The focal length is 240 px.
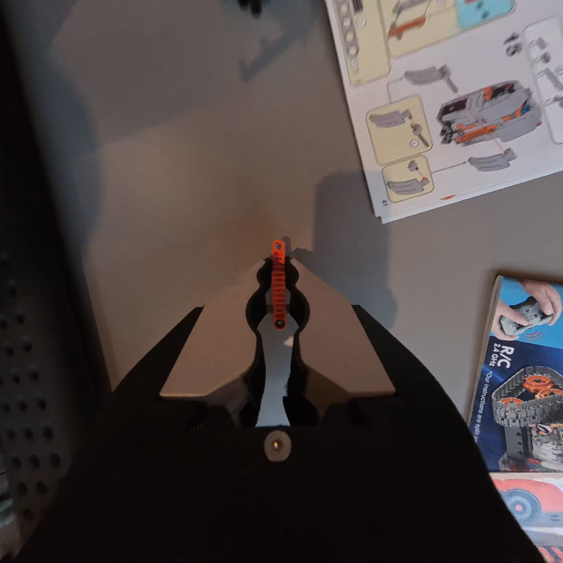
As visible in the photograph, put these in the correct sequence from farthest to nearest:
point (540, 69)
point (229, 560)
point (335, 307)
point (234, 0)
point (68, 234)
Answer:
point (68, 234) → point (234, 0) → point (540, 69) → point (335, 307) → point (229, 560)

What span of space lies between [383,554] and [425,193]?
0.550 ft

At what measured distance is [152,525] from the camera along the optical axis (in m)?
0.040

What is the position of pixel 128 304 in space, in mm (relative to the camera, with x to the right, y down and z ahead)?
(-124, 19, 191)

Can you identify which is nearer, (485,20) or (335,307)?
(335,307)

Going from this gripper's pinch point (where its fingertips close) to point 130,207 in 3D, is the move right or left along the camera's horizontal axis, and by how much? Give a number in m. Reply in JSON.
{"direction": "left", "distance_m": 0.120}

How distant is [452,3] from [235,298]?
21.4cm

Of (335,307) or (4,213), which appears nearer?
(335,307)

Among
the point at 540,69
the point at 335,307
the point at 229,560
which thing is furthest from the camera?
the point at 540,69

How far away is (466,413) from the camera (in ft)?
0.488

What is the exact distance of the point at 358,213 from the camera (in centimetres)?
15.8

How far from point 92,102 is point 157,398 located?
0.820 feet

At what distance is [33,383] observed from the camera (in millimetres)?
180

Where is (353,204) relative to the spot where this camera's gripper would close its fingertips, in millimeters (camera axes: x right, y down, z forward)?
(50, -39, 6)

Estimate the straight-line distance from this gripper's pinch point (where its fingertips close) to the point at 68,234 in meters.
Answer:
0.187

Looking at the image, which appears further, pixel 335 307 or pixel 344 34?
pixel 344 34

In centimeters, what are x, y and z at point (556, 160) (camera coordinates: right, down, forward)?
(15.9, -7.0, 13.7)

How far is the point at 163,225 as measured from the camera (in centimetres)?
18.4

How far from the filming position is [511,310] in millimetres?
139

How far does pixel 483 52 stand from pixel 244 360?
21.9 centimetres

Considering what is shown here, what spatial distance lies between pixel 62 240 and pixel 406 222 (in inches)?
10.65

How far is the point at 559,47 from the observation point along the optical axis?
0.134 m

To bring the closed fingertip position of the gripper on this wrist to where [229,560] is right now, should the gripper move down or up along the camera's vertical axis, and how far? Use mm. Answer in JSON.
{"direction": "down", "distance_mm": 57}

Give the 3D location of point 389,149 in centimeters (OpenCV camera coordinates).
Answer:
(7.0, -8.5, 15.2)

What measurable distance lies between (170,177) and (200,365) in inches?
6.47

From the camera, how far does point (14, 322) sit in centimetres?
18.3

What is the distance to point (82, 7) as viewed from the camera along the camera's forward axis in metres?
0.191
